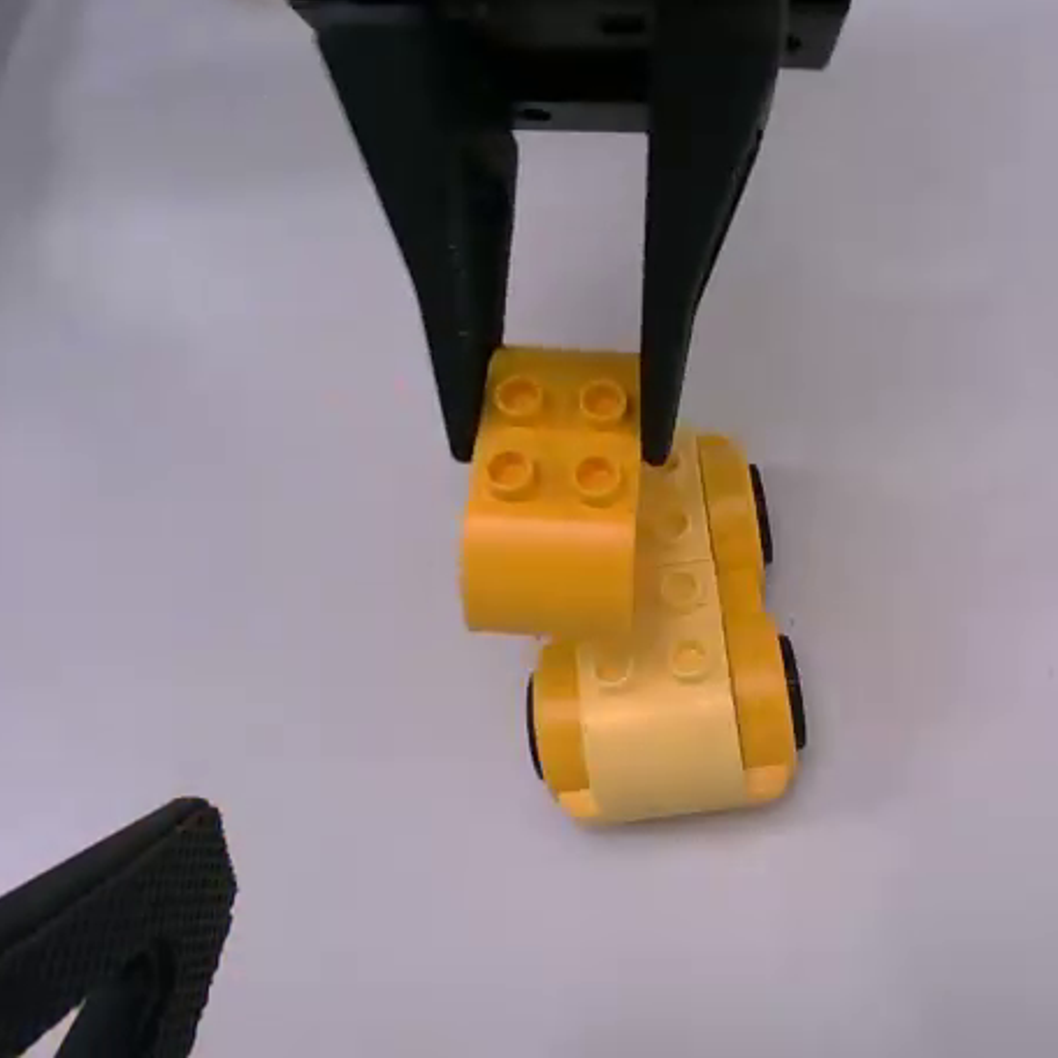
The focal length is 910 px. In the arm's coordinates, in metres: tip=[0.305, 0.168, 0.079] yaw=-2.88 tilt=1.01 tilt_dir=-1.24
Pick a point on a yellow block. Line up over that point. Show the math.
Yellow block: at (553, 490)
Spot straight below the gripper: (729, 963)
Error right in the picture: about -0.025 m
Error up in the picture: about 0.071 m
Picture right, in the arm's axes = (cos(yaw), sin(yaw)) = (cos(-2.88), sin(-2.88)) = (-0.966, -0.259)
Picture up, in the arm's axes = (-sin(yaw), cos(yaw)) = (0.259, -0.966)
Move = error right * picture right + error up * picture up = -0.025 * (-0.966, -0.259) + 0.071 * (0.259, -0.966) = (0.043, -0.062) m
Target = tip + move = (0.305, 0.168) + (0.043, -0.062) = (0.348, 0.106) m
Length of the move = sqrt(0.043^2 + (-0.062)^2) = 0.075 m
Already lined up (within 0.02 m)? 0.075 >= 0.02, so no
